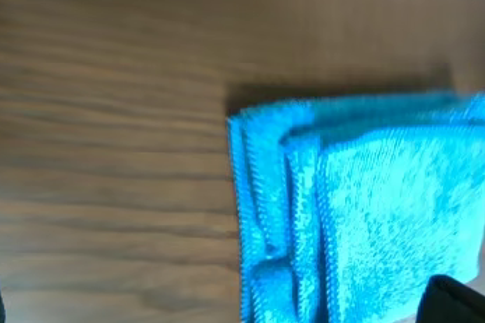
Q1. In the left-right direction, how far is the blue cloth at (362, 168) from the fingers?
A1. right by 7.3 cm

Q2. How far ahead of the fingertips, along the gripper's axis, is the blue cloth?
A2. around 11.1 cm

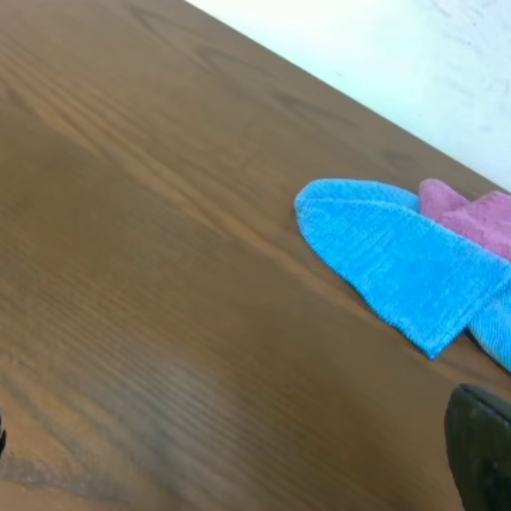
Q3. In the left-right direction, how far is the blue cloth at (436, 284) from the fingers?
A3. right by 16.2 cm

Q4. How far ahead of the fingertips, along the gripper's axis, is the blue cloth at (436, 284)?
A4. around 23.0 cm

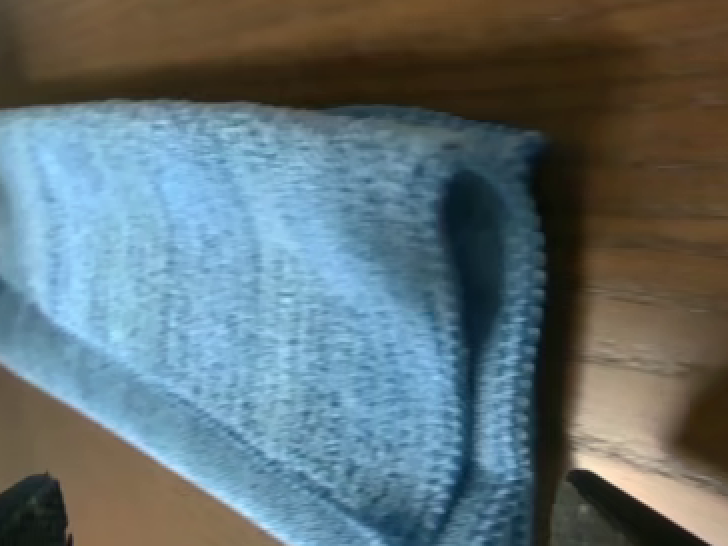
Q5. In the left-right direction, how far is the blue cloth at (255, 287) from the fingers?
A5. left by 1.1 cm

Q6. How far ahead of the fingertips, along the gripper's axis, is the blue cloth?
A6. around 7.1 cm

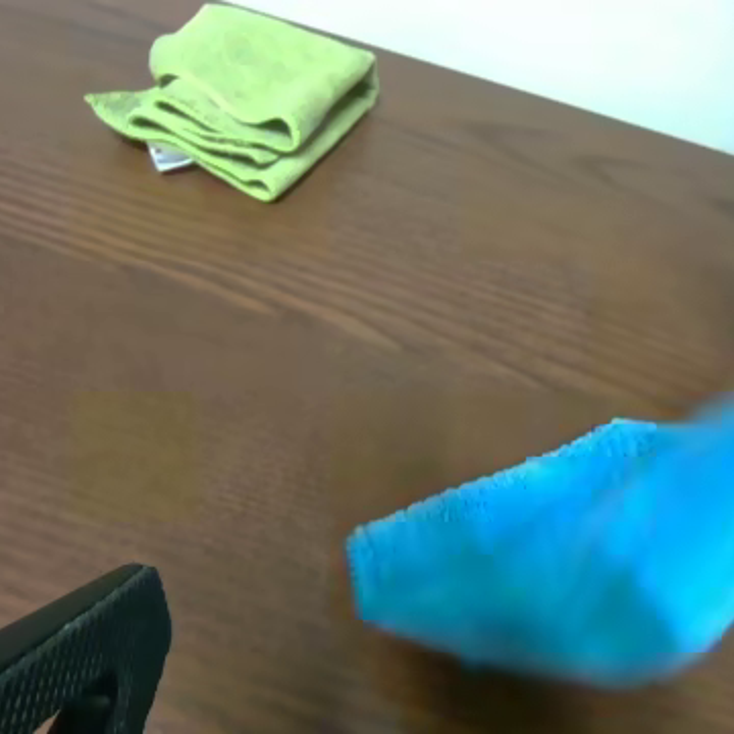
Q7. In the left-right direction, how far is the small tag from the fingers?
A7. left by 16.5 cm

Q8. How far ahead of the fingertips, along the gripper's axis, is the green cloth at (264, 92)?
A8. around 35.0 cm

